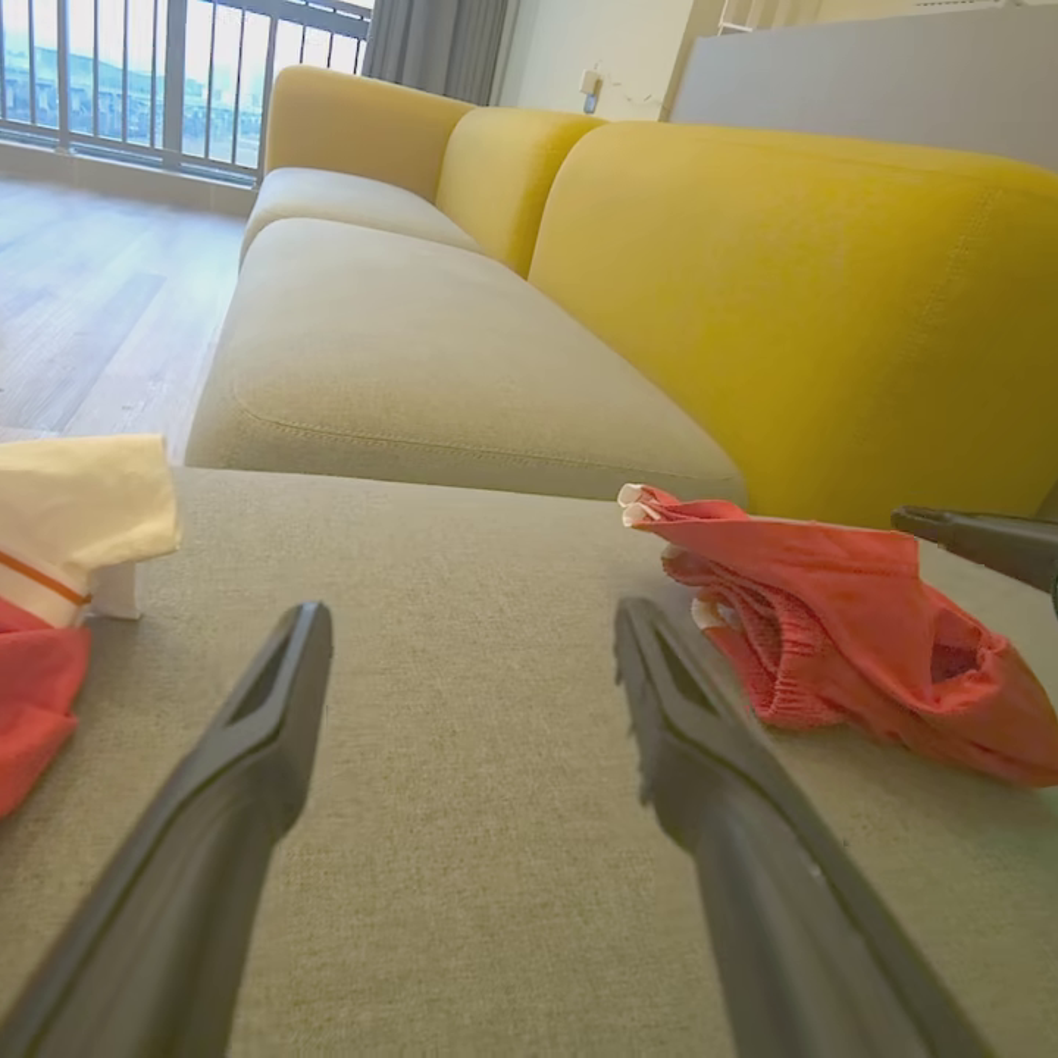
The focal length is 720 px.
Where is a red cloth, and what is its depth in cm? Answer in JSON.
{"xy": [855, 651], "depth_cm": 29.1}
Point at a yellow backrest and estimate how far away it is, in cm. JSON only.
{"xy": [875, 299], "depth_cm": 68.4}
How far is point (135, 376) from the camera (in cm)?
149.5
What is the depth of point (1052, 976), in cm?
24.0
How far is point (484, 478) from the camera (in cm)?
65.9
